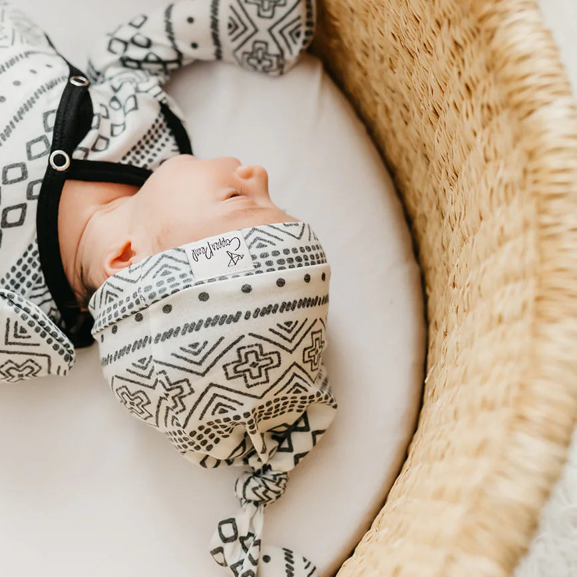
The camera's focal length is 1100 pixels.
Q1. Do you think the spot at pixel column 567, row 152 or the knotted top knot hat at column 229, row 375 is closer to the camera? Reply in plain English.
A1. The spot at pixel column 567, row 152 is the nearer one.

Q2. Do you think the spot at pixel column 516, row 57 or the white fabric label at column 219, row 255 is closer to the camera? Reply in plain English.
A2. The spot at pixel column 516, row 57 is the nearer one.

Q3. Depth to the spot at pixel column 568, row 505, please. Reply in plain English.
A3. About 64.3 cm from the camera.

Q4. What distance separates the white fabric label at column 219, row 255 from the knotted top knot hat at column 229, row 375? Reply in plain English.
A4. Approximately 5.9 cm.

